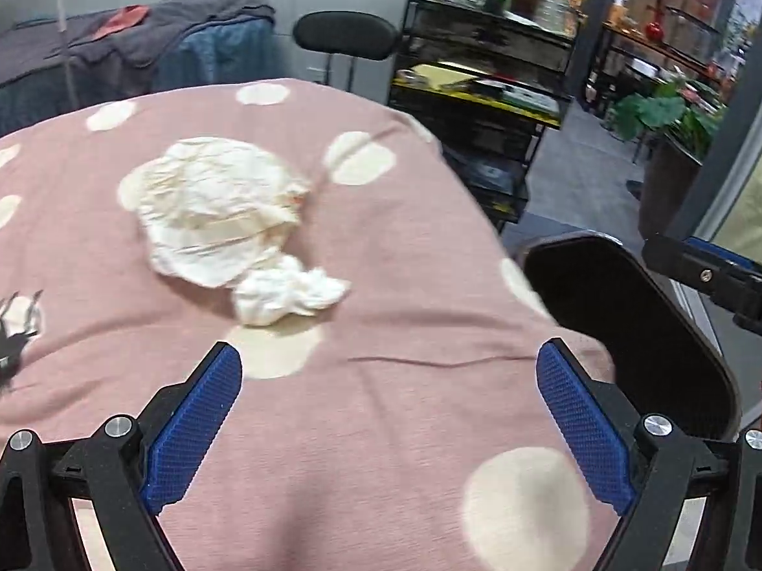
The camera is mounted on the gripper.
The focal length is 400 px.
Q: From the camera's point of view, which is nearer: the black stool at x=344, y=35 or the small white tissue wad at x=289, y=295?
A: the small white tissue wad
Q: Sanity check: how long is the small white tissue wad at x=289, y=295 really? Round it.
A: ~0.07 m
Q: From the black rolling cart at x=480, y=86, how far is the small white tissue wad at x=289, y=295? Round it.
A: ~0.55 m
Q: Which has the larger distance to the camera, the pink polka-dot bedspread at x=377, y=423 or the large crumpled white paper at x=215, y=209?
A: the large crumpled white paper
Q: Camera-to-black rolling cart at x=480, y=86 range? Round it.
A: ~0.66 m
